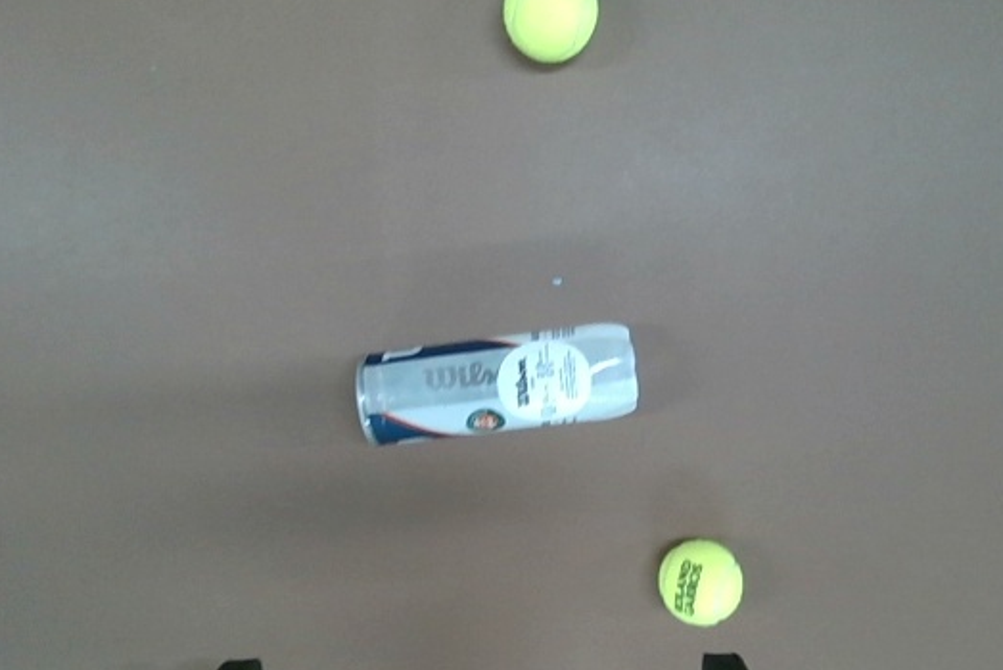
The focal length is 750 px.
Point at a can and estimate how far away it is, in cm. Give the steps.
Location: (564, 375)
Edges: (357, 403), (636, 367)
Size in pixels = √((636 - 357)² + (403 - 367)²) = 281 px
Actual size ≈ 21.2 cm
Depth = focal length × actual size / size in pixels = 750 × 21.2 / 281 = 56.6 cm
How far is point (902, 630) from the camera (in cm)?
65.5
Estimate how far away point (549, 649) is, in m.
0.67
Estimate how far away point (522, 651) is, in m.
0.67
